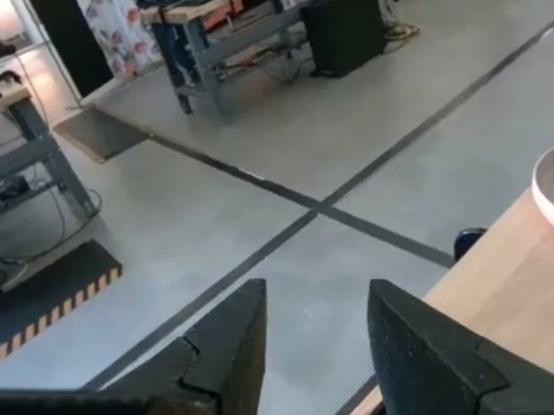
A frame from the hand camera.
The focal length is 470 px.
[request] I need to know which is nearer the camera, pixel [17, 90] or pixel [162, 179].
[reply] Pixel [17, 90].
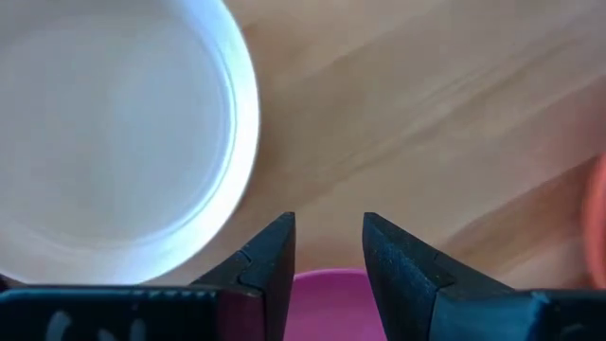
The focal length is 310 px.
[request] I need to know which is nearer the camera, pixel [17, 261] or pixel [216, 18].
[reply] Pixel [216, 18].
